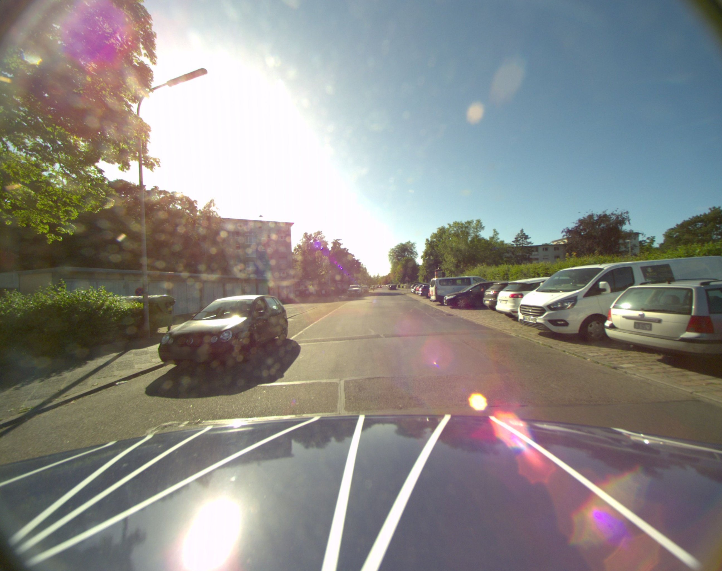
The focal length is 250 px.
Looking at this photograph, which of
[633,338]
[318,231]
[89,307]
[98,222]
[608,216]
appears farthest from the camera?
[608,216]

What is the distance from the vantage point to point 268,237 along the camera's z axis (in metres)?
55.8

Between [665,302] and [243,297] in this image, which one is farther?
[243,297]

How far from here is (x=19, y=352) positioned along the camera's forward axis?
5.64 meters

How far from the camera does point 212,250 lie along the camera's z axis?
151 ft

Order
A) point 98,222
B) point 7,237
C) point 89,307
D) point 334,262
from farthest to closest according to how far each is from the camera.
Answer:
point 334,262
point 98,222
point 7,237
point 89,307

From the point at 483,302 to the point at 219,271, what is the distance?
47065 millimetres

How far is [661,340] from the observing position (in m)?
4.32

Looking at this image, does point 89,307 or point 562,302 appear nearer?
point 562,302

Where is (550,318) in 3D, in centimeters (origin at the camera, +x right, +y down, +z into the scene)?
(489, 79, 660)

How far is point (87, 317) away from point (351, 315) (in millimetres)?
10057

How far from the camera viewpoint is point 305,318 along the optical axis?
47.1ft

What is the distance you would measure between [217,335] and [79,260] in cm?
2563

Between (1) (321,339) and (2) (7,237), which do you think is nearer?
(1) (321,339)

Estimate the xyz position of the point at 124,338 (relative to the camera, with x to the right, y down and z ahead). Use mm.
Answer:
(-7470, 1572, 7948)

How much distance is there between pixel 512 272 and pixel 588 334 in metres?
16.5

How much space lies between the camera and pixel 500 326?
9500 millimetres

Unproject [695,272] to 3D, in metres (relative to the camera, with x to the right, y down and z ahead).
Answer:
(8.44, -0.39, 6.41)

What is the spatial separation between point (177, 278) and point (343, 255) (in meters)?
38.2

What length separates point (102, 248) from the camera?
833 inches

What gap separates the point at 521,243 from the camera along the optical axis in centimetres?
7672

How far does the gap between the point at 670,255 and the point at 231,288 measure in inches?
1072

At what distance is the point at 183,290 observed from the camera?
17.4m
